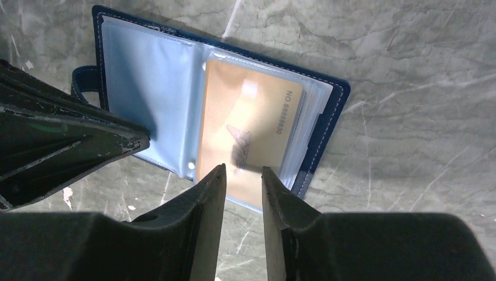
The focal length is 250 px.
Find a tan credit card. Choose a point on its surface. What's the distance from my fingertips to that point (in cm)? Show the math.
Where the fingertips would meet: at (242, 171), depth ~ 14.9 cm
Tan credit card: at (252, 99), depth ~ 13.9 cm
Ahead = object depth - fingertip depth = 13.9 - 14.9 = -1.0 cm
Right of the fingertips ~ 0.6 cm
Down from the fingertips ~ -4.1 cm
Total distance = sqrt(ahead**2 + right**2 + down**2) = sqrt((-1.0)**2 + 0.6**2 + (-4.1)**2) = 4.3 cm
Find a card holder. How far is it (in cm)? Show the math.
Location: (181, 83)
Opposite edges: (73, 74), (322, 152)
Apparent size = sqrt((322 - 73)**2 + (152 - 74)**2) = 261 px
Actual size ~ 16.9 cm
Depth = focal length * actual size / apparent size = 250 * 16.9 / 261 = 16.2 cm
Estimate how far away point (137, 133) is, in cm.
16.5
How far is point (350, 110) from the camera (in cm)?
13.8
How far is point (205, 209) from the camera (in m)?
0.09
